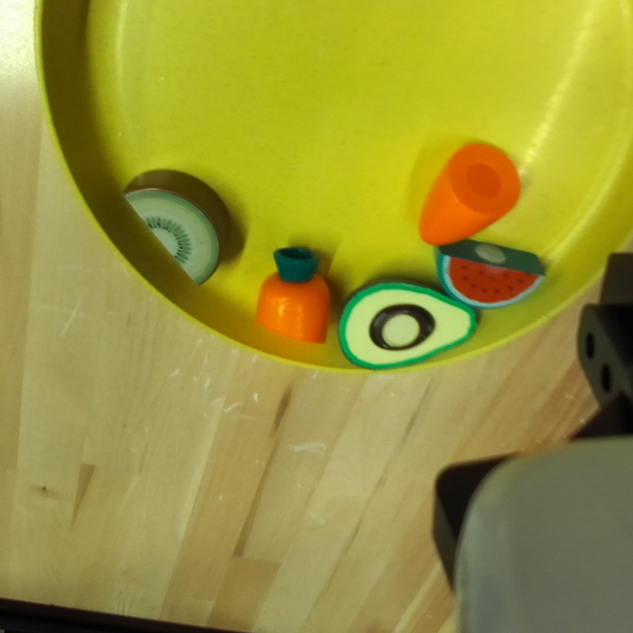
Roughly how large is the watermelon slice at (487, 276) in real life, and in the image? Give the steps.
Real size ≈ 4.8 cm
Endpoints: (438, 265), (536, 287)
Size in pixels = √((536 - 438)² + (287 - 265)²) = 100 px
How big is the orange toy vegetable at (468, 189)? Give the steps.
Real size ≈ 4.8 cm
Endpoints: (419, 223), (511, 162)
Size in pixels = √((511 - 419)² + (223 - 162)²) = 110 px
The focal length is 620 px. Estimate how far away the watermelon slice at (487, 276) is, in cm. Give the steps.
Depth = focal length · real size / size in pixels = 620 · 4.8 / 100 = 29.8 cm
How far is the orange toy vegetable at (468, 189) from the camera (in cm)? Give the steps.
Depth = focal length · real size / size in pixels = 620 · 4.8 / 110 = 27.1 cm
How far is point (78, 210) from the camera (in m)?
0.285
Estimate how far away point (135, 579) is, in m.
0.442
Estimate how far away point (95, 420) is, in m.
0.357
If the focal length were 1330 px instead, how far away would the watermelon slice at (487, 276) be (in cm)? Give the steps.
Depth = focal length · real size / size in pixels = 1330 · 4.8 / 100 = 63.8 cm
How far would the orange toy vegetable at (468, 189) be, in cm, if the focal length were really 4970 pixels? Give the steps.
Depth = focal length · real size / size in pixels = 4970 · 4.8 / 110 = 216.9 cm
